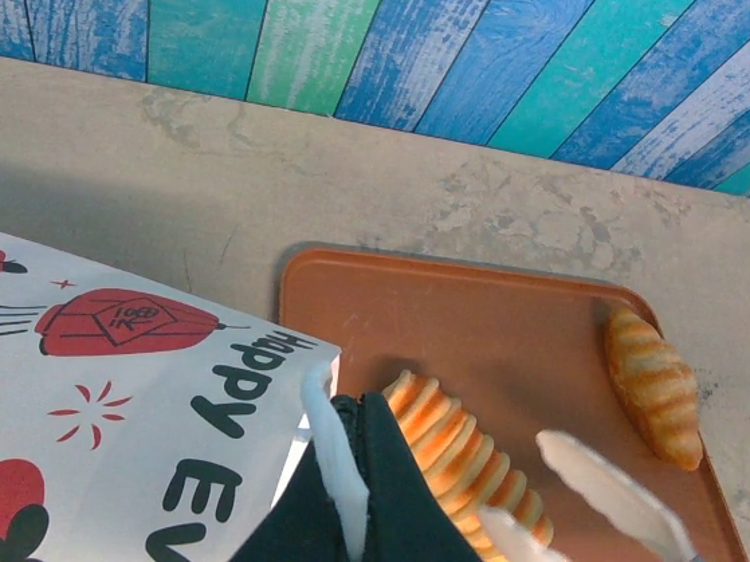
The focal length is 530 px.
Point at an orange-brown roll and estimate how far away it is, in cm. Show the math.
Pixel: (654, 381)
Edge pixels: (622, 405), (691, 371)
Size in pixels = √((691 - 622)² + (405 - 371)²) = 77 px
Actual size ≈ 6.3 cm
Distance from the camera = focal length × actual size / size in pixels = 530 × 6.3 / 77 = 43.4 cm
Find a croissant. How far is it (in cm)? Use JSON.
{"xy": [459, 455], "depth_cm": 33.0}
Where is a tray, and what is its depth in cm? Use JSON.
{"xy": [459, 321], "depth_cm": 45.1}
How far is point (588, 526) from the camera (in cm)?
39.2
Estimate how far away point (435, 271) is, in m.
0.468
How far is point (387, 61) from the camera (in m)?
0.510
